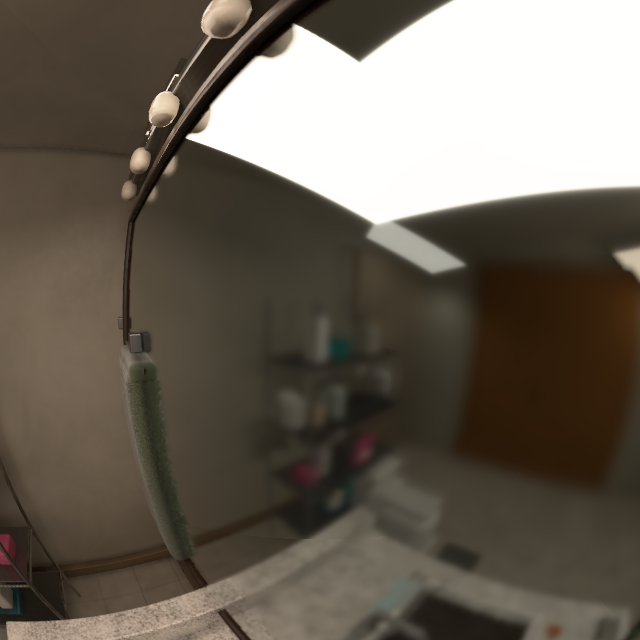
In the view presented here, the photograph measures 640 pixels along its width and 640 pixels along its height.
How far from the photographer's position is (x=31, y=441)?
2.702 feet

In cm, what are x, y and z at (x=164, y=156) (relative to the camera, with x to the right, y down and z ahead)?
(-32.1, -33.7, 44.6)

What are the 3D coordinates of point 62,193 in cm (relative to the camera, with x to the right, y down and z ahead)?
(-133.0, -65.3, 89.7)

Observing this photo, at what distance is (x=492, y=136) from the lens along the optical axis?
2.86 inches

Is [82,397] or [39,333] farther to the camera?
[82,397]

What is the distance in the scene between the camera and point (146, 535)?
1.272m

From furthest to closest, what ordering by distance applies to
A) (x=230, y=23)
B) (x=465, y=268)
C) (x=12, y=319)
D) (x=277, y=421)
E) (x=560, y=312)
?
(x=12, y=319), (x=230, y=23), (x=277, y=421), (x=465, y=268), (x=560, y=312)

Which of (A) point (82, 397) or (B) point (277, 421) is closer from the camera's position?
(B) point (277, 421)

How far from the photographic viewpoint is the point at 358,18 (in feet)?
0.348

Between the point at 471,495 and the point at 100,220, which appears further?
the point at 100,220

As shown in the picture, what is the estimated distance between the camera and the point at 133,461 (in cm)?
127.7

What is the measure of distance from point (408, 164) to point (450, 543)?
16.4 cm

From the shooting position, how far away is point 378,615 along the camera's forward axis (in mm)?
107

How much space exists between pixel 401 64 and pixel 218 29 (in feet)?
1.031

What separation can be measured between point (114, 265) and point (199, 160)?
129.8 cm

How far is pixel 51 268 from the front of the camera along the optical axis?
3.037 ft

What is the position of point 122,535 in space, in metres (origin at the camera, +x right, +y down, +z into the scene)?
(-1.337, 1.459, 1.146)

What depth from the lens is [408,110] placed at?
9.6cm

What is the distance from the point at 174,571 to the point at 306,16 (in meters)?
2.502

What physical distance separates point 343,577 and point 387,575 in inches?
1.71

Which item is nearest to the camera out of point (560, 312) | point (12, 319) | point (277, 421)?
point (560, 312)

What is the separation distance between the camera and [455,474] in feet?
0.288

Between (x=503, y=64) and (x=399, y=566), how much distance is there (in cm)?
23.7
